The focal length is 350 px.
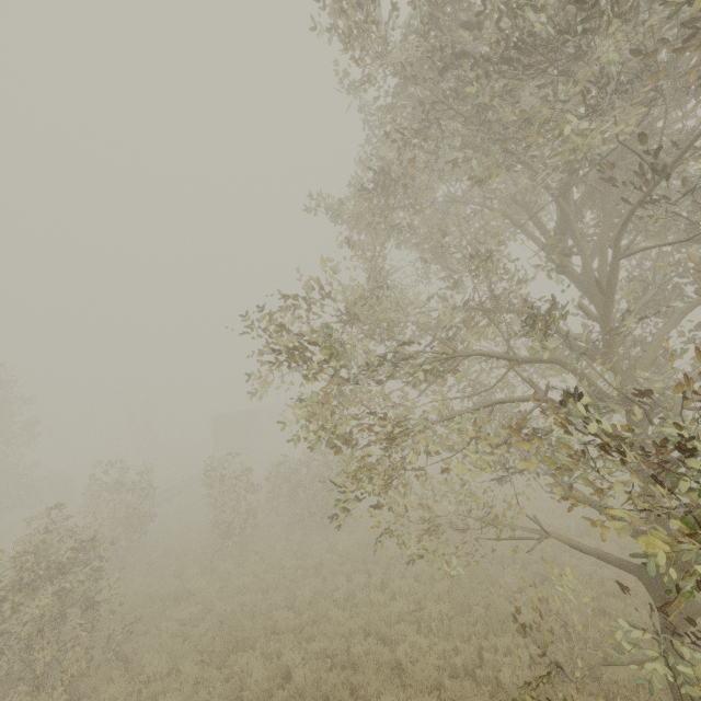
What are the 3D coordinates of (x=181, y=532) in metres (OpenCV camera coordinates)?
(-8.83, 9.51, 18.28)

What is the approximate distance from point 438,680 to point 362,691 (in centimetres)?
171

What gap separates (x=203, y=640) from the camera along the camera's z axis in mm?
9375

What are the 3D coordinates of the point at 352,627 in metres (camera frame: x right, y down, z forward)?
(0.04, 7.26, 9.20)

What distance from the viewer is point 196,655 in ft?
29.9

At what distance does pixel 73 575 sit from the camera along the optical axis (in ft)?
31.9

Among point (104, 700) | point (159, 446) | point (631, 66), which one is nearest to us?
point (631, 66)

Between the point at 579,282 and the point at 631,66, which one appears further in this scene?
the point at 579,282

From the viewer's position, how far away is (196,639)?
9812 mm

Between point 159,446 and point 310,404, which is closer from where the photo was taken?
point 310,404

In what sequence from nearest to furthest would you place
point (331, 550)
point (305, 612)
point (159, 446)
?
point (305, 612), point (331, 550), point (159, 446)

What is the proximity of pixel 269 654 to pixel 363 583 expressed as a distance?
339 cm

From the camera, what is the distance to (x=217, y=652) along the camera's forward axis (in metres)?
9.16

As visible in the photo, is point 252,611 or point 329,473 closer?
point 252,611

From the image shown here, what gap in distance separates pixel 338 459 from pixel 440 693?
10418 mm

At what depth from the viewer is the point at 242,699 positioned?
8.04 meters

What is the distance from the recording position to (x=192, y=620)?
10.7 metres

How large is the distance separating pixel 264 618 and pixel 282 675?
2.37 m

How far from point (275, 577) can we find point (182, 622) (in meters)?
3.03

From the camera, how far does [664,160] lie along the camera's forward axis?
20.4ft

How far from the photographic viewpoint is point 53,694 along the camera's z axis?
8070mm

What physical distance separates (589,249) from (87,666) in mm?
16117
